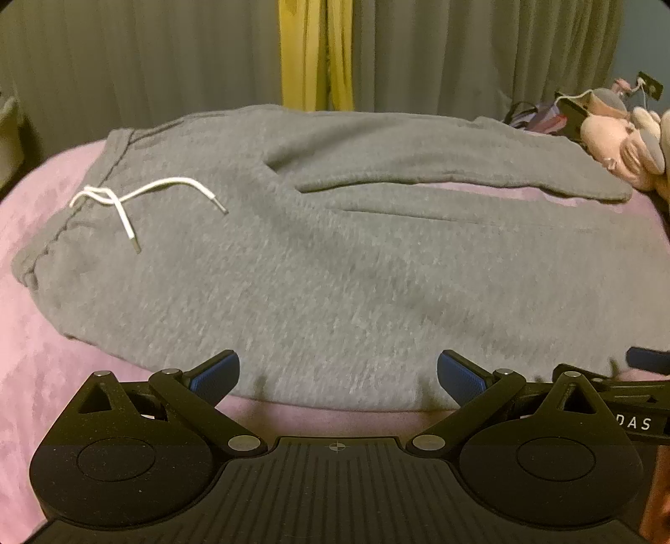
Find the depth of the spot at <466, 172>. Answer: Approx. 16.2 inches
closer to camera: the spot at <521, 424> or the spot at <370, 127>? Answer: The spot at <521, 424>
Now determine: the spot at <227, 125> or the spot at <115, 311>, which is farther from the camera? Answer: The spot at <227, 125>
How far is the spot at <597, 222> to the spot at <115, 311>? Answer: Approx. 24.7 inches
Which lies at the greater depth: the spot at <582, 399> or the spot at <597, 222>? Answer: The spot at <597, 222>
How far apart are the spot at <582, 399> and the spot at <466, 172> in real space, point to point? Answer: Approx. 16.2 inches
